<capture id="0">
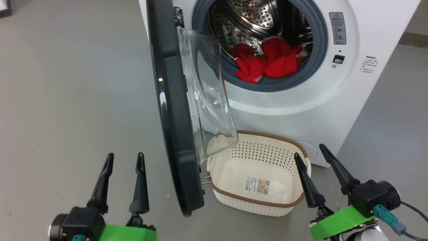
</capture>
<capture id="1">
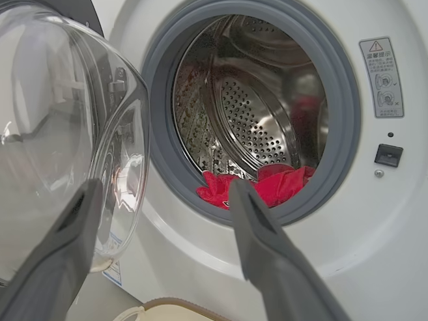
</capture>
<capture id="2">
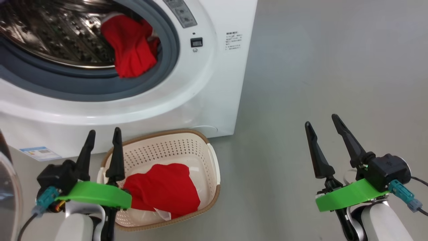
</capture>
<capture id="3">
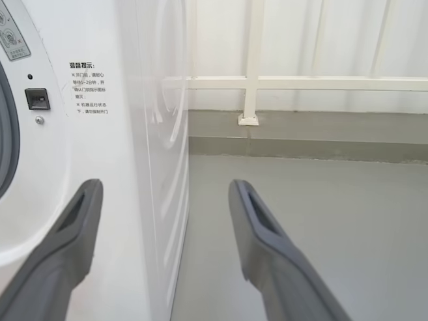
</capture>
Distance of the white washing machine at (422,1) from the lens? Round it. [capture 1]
The camera is 31 cm from the white washing machine at (422,1).

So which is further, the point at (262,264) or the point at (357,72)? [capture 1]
The point at (357,72) is further.

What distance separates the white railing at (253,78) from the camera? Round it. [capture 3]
Depth: 119 cm.

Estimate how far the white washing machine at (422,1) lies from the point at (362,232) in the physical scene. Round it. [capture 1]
Roughly 25 cm in a straight line.

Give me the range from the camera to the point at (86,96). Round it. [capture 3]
27 cm, roughly.

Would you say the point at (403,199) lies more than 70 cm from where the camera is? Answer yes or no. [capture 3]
Yes.

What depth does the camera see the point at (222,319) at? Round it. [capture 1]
55 cm, roughly.

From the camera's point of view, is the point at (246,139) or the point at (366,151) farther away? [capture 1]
The point at (246,139) is the farther one.

